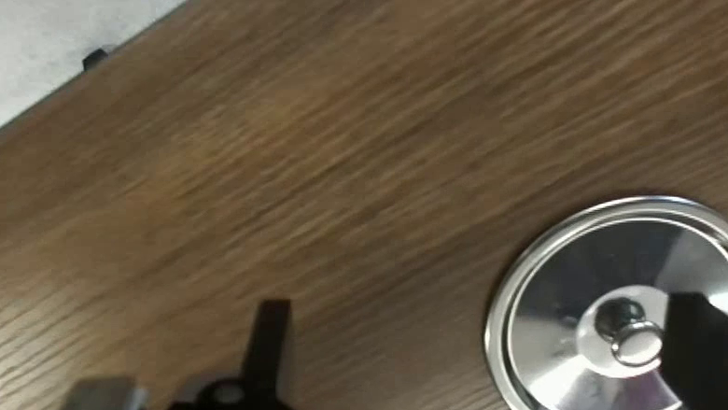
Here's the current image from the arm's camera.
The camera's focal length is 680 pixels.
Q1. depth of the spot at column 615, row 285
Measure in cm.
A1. That's 23.2 cm.

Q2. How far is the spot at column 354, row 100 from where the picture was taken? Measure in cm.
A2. Somewhere near 21.4 cm.

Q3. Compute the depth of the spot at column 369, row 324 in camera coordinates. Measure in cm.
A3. Its depth is about 23.8 cm.

